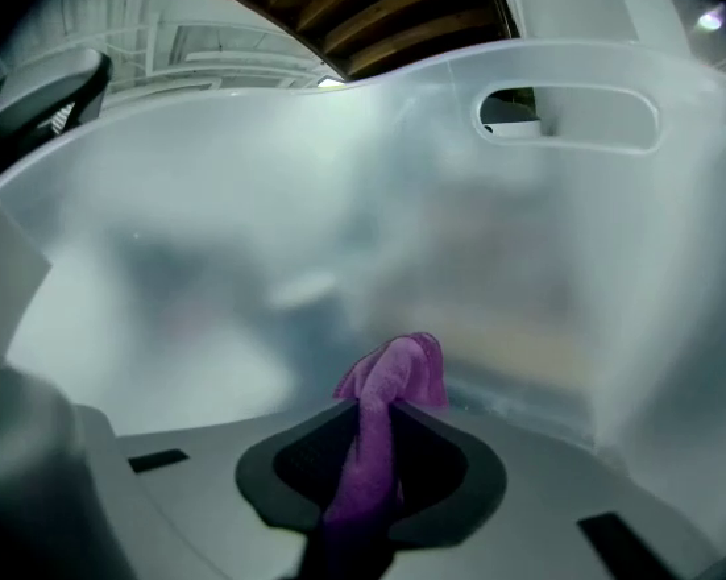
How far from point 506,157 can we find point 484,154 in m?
0.094

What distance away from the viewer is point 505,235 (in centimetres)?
62.7

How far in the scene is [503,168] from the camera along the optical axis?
2.039ft

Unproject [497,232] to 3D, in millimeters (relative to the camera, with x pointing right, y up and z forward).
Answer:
(496, 220, 639)

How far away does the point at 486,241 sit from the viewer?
0.661 meters

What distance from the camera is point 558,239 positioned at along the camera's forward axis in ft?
1.717

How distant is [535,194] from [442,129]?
495 mm

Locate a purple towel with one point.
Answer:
(384,400)

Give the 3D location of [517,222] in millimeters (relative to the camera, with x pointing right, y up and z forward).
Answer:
(564, 260, 601)

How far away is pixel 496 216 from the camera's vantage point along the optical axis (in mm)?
627

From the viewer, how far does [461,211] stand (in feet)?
2.283

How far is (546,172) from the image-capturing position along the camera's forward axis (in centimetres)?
54.2

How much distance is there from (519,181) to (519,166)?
0.247 ft

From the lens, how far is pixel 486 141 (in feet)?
2.092
